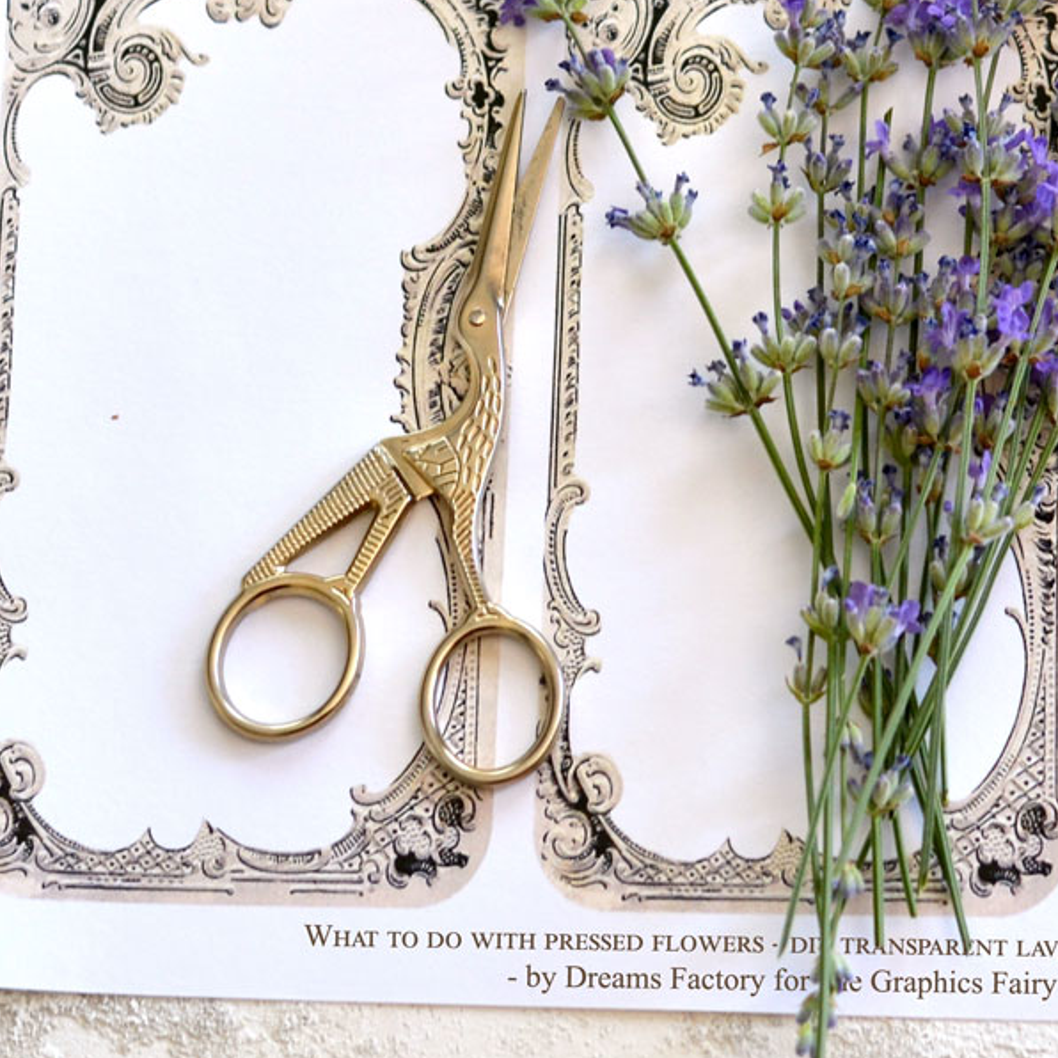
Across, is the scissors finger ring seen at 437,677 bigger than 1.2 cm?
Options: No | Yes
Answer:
Yes
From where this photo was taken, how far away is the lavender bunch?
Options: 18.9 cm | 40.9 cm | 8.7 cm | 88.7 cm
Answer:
40.9 cm
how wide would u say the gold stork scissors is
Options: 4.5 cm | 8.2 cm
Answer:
4.5 cm
